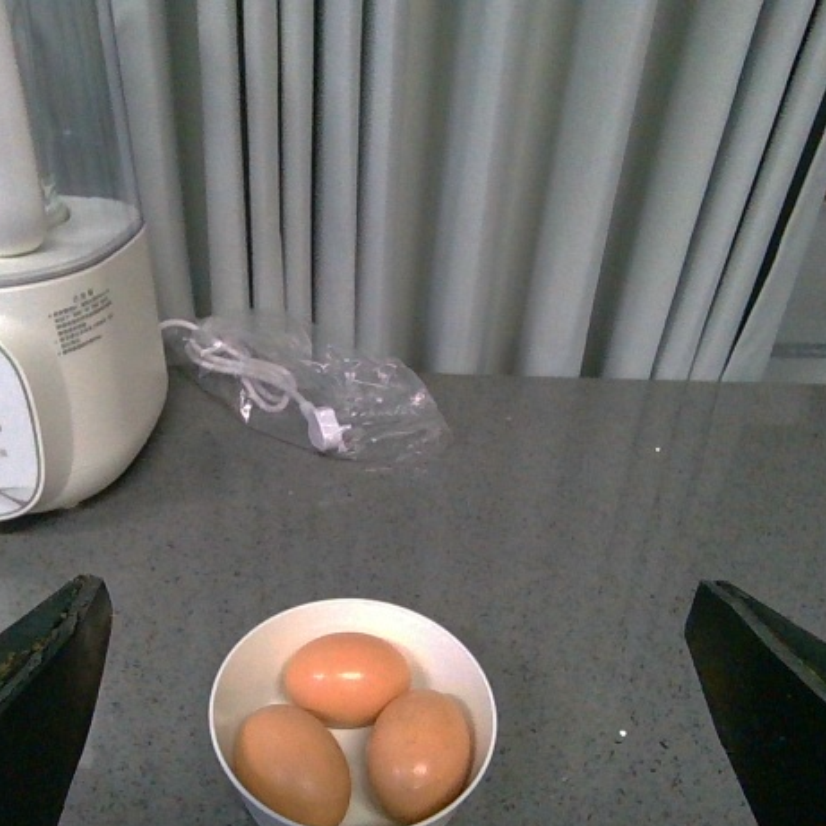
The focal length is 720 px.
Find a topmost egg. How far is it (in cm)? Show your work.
Pixel: (341, 676)
Edges: (312, 642), (380, 711)
Size in the image = sqrt((380 - 312)**2 + (711 - 642)**2) = 97 px
Real size ~ 4.4 cm
Distance from the camera = focal length * real size / size in the image = 720 * 4.4 / 97 = 32.7 cm
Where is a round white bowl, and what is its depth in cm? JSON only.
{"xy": [246, 685], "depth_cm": 31.8}
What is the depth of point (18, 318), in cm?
37.7
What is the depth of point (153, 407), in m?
0.51
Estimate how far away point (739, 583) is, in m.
0.43
